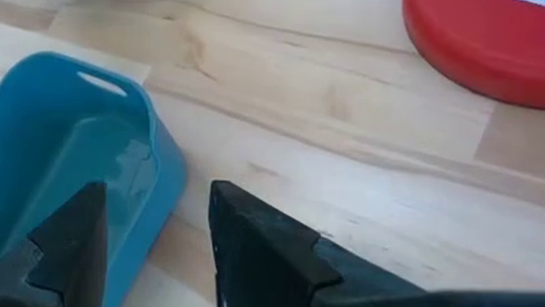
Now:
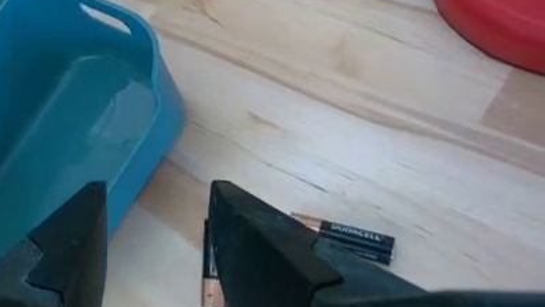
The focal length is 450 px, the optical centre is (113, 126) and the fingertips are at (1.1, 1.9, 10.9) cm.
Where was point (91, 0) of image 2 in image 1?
[88, 69]
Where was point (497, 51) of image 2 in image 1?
[479, 87]
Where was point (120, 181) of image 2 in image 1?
[130, 236]
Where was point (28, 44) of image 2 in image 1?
[31, 112]
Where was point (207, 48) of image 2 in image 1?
[203, 103]
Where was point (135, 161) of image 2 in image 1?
[143, 220]
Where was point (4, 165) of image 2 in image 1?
[16, 230]
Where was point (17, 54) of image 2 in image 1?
[21, 122]
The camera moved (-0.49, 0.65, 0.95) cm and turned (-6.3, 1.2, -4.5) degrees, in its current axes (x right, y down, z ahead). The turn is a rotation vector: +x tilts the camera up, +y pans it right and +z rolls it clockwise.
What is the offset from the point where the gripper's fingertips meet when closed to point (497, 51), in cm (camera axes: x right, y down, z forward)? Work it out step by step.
Same point in image 1: (479, 87)
Lens distortion: small
Corrected for the turn = (479, 87) rotated by (6.3, -1.2, 4.5) degrees = (472, 66)
Shift in x = 472 - 497 = -25 px
Pixels from centre = 472 - 113 = 359 px
Depth = (focal length * move right - pixels from centre * move ahead) / shift = (450 * (-0.49) - 359 * 0.95) / (-25) = (-220.5 - 341.05) / (-25) = -561.55 / (-25) = 22.5 cm
Right of the camera: about 19.5 cm
Down from the camera: about -3.8 cm
From the fingertips = (right, down, depth) - fingertips = (19.5, -3.8, 22.5) - (1.1, 1.9, 10.9) = (18.4, -5.7, 11.6) cm
Between the fingers? no
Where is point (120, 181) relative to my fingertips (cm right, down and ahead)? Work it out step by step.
Same point in image 1: (130, 236)
Lens distortion: small
Corrected for the turn = (130, 236) rotated by (6.3, -1.2, 4.5) degrees = (114, 185)
Shift in x = 114 - 120 = -6 px, too small to triangulate
Depth: about 25.4 cm
Right of the camera = (x - centre x) * depth / focal length = (120 - 113) * 25.4 / 450 = 0.4 cm
Down from the camera = (y - centre y) * depth / focal length = (181 - 126) * 25.4 / 450 = 3.1 cm
From the fingertips = (right, down, depth) - fingertips = (0.4, 3.1, 25.4) - (1.1, 1.9, 10.9) = (-0.7, 1.2, 14.5) cm
Between the fingers? no
